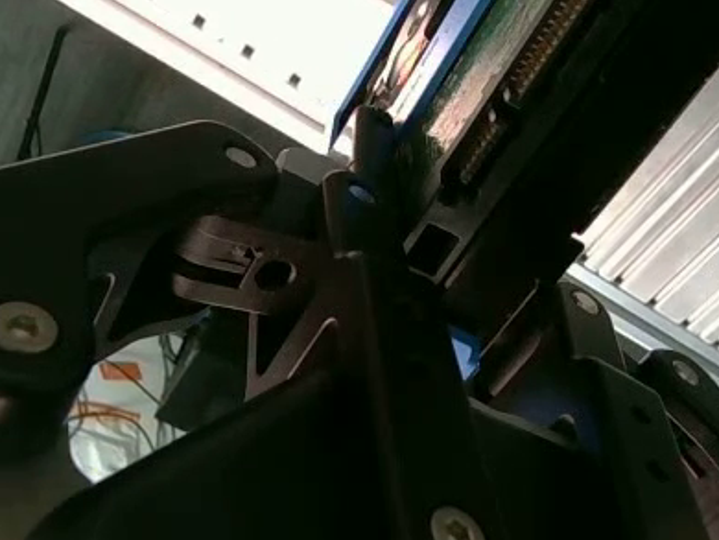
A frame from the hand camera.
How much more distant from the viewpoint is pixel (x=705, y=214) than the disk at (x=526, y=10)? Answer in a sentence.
Relative to the camera, pixel (x=705, y=214) is deeper than the disk at (x=526, y=10) by 46.2 cm.
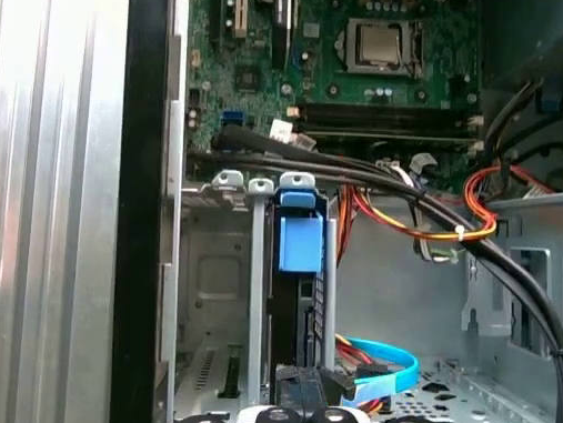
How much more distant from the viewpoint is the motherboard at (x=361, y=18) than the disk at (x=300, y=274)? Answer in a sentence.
Relative to the camera, the motherboard at (x=361, y=18) is deeper than the disk at (x=300, y=274) by 15.0 cm.
